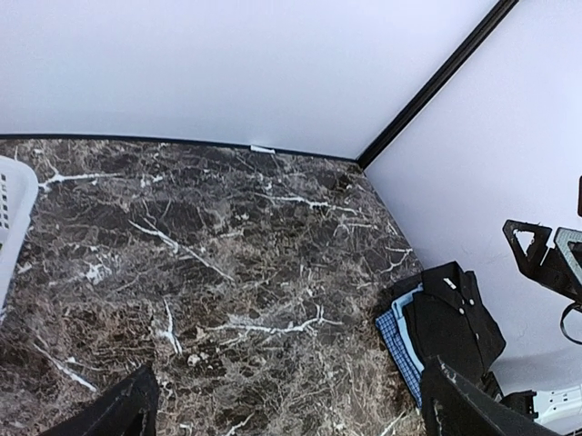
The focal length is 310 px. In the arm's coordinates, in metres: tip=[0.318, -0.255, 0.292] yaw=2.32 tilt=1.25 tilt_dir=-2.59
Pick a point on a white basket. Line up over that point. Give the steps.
White basket: at (19, 182)
Going straight down, the gripper lands at: (157, 428)
Gap right in the picture ≈ -0.218 m
Gap up in the picture ≈ 0.172 m
Picture right, in the arm's axes = (cos(yaw), sin(yaw)) = (cos(2.32), sin(2.32)) = (-0.681, 0.732)
Picture up, in the arm's axes = (-sin(yaw), cos(yaw)) = (-0.732, -0.681)
Move = gap right × picture right + gap up × picture up = -0.218 × (-0.681, 0.732) + 0.172 × (-0.732, -0.681) = (0.023, -0.277) m
Target = tip + move = (0.318, -0.255) + (0.023, -0.277) = (0.341, -0.532) m
Distance to move = √(0.023² + (-0.277)²) = 0.278 m
Lined up already (within 0.02 m)? 0.278 ≥ 0.02, so no
